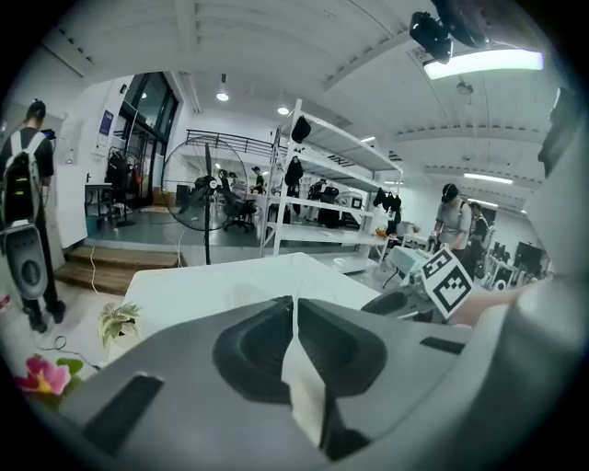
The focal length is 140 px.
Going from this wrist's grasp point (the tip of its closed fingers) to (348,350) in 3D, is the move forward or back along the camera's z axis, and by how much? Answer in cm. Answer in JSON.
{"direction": "back", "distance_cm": 5.0}

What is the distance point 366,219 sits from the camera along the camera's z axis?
260.8cm

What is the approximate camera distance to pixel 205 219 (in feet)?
3.689

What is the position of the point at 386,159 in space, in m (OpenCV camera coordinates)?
(1.347, -1.064, 1.652)

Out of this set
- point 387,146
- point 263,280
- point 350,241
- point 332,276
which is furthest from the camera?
point 387,146

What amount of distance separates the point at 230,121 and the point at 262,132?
5.296 feet

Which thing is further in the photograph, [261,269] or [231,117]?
[231,117]

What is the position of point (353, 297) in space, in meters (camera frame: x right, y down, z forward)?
(0.192, 0.207, 0.400)

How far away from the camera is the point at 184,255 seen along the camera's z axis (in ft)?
4.874

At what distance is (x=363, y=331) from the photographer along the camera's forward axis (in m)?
0.059

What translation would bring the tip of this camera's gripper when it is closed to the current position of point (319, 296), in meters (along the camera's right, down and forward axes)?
(0.070, 0.137, 0.279)

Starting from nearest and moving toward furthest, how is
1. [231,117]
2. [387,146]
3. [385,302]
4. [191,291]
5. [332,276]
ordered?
[385,302] → [191,291] → [332,276] → [387,146] → [231,117]

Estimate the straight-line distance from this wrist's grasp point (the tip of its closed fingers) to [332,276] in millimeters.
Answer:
450

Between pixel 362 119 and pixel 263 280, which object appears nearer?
pixel 263 280

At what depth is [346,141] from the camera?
1.425 metres

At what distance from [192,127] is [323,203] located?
733.6cm

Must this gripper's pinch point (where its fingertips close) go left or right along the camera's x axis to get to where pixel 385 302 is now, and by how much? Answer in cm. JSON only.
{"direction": "right", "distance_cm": 17.6}

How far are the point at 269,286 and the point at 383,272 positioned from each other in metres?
2.637

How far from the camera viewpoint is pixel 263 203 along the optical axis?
89.01 inches

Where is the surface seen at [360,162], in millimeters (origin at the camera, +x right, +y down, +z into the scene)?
(1130, -1203, 2083)

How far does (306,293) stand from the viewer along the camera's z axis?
15.52 inches

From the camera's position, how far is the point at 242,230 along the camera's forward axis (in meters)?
2.574

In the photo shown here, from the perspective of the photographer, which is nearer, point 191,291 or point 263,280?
point 191,291

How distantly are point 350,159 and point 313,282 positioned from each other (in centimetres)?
228.3

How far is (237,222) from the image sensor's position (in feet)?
8.394

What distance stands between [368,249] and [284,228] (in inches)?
78.89

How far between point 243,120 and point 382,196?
7.011 meters
